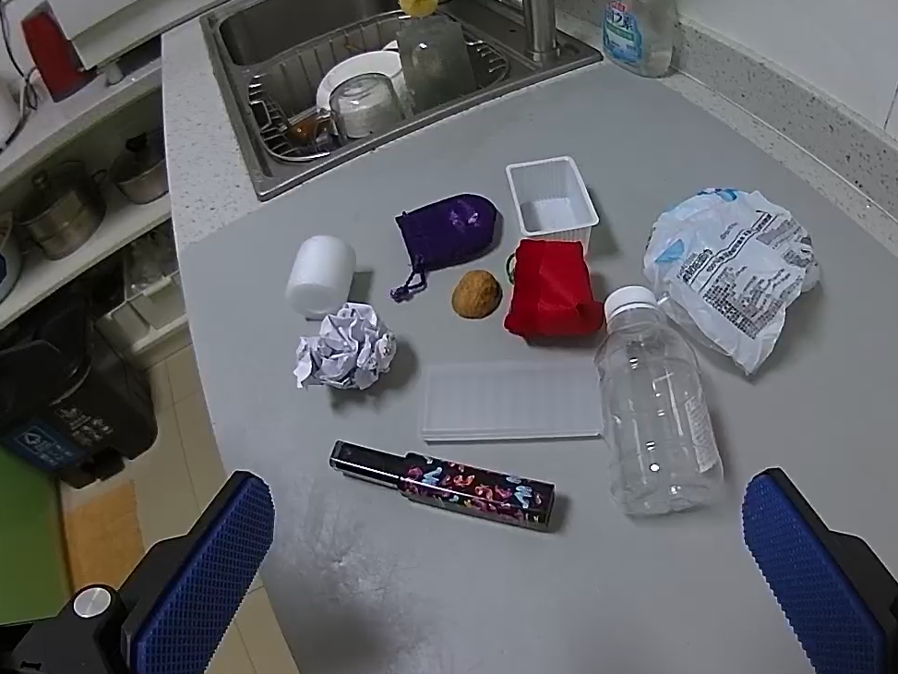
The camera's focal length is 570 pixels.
### If a wiper moved leftward across the whole photo, which would it pass later, the white plastic lid or the crumpled white paper ball?
the crumpled white paper ball

### When passing the crumpled white paper ball over to the white plastic lid, does the object travel leftward in the photo?
no

### If the image were flipped top to bottom before planning, on which side, right or left, would the crumpled plastic bag at x=731, y=269 appear?
right

